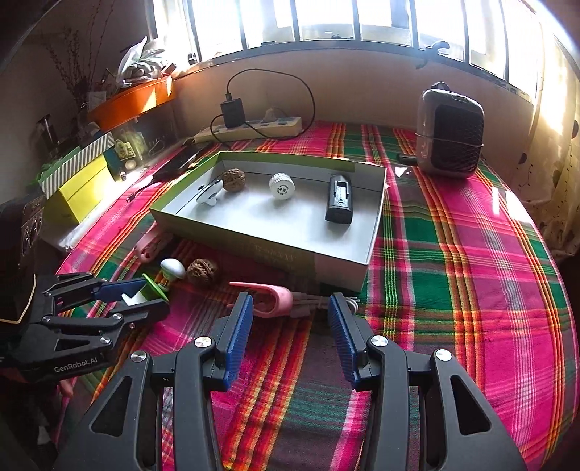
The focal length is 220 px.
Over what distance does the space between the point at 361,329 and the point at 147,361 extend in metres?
0.086

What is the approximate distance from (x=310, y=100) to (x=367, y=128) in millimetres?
153

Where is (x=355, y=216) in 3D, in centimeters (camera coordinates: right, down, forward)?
(6.9, -2.8, 22.4)

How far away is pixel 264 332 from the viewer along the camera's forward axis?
0.151 meters

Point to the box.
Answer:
(275,250)

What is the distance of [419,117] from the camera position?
24.0 cm

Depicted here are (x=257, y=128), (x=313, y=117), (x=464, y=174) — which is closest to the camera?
(x=464, y=174)

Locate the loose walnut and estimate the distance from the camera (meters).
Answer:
(202, 271), 0.168 meters

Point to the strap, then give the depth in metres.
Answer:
[148, 246], 0.204 metres

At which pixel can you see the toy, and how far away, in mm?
[152, 290], 165 mm

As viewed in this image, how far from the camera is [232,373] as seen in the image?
7.1 centimetres

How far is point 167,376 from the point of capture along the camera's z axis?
0.201 feet

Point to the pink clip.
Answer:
[283,299]

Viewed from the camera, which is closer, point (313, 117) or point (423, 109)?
point (423, 109)

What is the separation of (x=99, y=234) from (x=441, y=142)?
1.786 feet

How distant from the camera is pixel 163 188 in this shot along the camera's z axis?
33.6 centimetres

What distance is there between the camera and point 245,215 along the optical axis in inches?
9.71

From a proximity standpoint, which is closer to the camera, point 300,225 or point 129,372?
point 129,372

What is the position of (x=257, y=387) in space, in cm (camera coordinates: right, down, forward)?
(-2.0, 9.4, 12.3)

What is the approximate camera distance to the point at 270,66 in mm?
418

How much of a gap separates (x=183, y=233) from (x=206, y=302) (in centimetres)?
8.8

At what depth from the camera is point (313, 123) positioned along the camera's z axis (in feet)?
1.599
